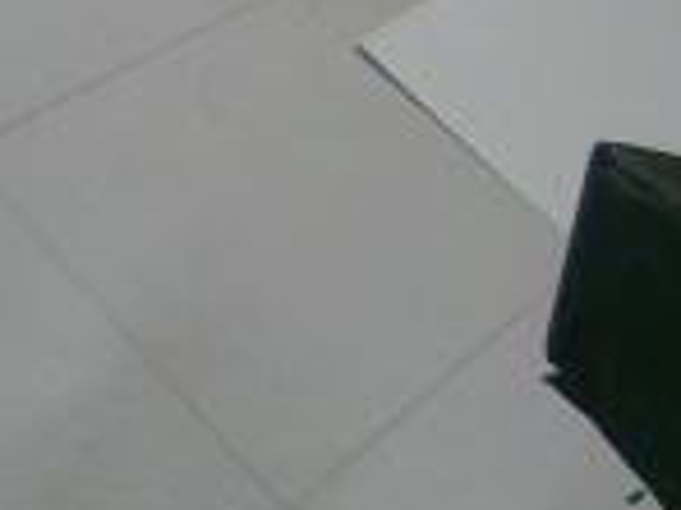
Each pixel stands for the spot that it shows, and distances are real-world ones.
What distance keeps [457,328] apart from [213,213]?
5.1cm

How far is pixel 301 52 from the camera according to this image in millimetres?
231

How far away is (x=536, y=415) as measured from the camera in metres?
0.194

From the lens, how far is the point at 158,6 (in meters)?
0.225

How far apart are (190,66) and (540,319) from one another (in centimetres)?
8.8

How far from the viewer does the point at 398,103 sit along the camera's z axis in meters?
0.231

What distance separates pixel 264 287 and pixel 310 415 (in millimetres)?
27

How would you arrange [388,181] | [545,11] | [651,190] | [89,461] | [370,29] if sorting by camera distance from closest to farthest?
1. [651,190]
2. [89,461]
3. [388,181]
4. [370,29]
5. [545,11]

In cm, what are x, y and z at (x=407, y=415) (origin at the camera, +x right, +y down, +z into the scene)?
(1.1, 2.9, 18.5)

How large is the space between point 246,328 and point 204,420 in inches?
0.83

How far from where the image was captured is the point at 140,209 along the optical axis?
0.191 meters

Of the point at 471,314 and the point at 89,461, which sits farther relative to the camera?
the point at 471,314

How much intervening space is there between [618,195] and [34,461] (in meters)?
0.101

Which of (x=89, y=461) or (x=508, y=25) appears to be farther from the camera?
(x=508, y=25)

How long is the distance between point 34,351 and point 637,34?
17.5cm

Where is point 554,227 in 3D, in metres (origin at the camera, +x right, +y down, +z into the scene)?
(0.042, -0.006, 0.224)

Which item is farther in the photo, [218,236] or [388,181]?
[388,181]

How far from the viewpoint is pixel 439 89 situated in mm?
237

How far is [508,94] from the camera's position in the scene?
24.3cm

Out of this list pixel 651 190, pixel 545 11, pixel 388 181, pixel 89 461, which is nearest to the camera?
pixel 651 190

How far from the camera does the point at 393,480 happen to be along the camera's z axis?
0.578 feet

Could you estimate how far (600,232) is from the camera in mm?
98

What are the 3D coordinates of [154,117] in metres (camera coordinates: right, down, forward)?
(-0.039, -0.029, 0.206)
